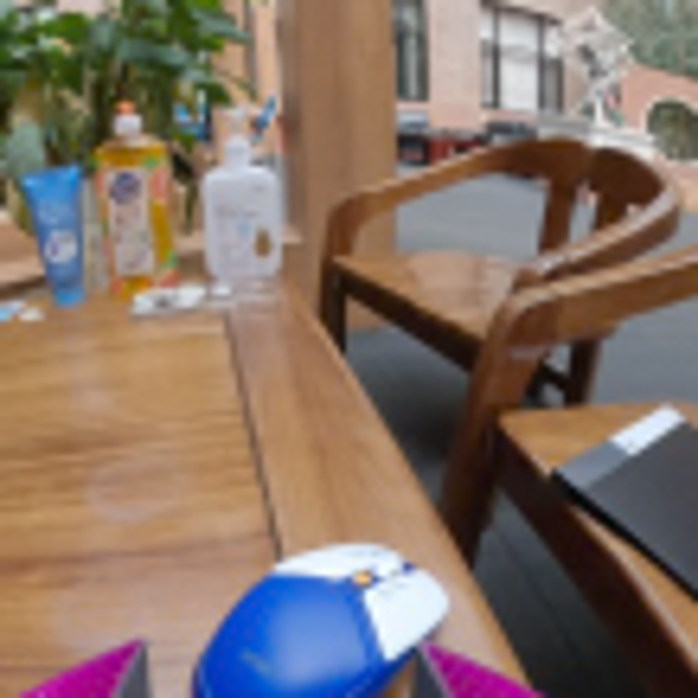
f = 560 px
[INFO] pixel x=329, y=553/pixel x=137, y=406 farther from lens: pixel x=137, y=406
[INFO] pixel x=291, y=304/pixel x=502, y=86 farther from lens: pixel x=502, y=86
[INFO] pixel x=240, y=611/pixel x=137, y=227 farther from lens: pixel x=137, y=227
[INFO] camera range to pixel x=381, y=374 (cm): 176.6
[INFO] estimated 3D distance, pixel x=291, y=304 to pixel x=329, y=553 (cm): 36.9
